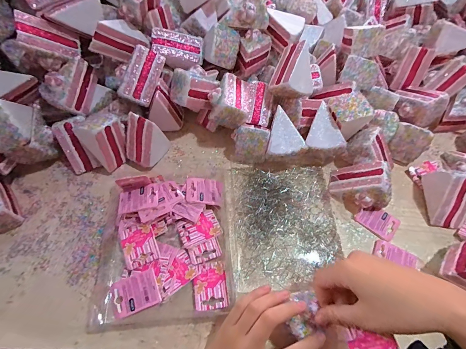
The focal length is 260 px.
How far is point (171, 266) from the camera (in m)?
0.35
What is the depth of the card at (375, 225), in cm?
40.5
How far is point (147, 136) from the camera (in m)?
0.40
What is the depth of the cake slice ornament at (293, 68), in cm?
43.8
